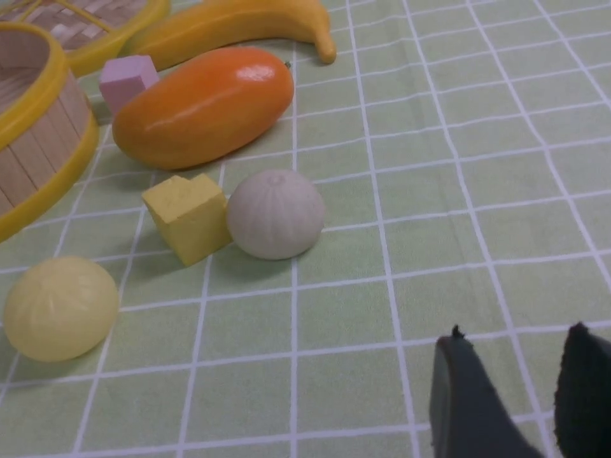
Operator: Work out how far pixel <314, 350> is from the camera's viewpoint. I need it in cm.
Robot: About 26.5 centimeters.
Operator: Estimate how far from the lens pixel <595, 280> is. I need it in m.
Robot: About 0.265 meters.
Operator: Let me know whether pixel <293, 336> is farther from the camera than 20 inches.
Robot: No.
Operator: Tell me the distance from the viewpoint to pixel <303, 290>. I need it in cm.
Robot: About 29.1 centimeters.
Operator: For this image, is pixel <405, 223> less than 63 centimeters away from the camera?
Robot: Yes.
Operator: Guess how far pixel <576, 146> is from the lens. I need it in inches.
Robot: About 13.0 inches.
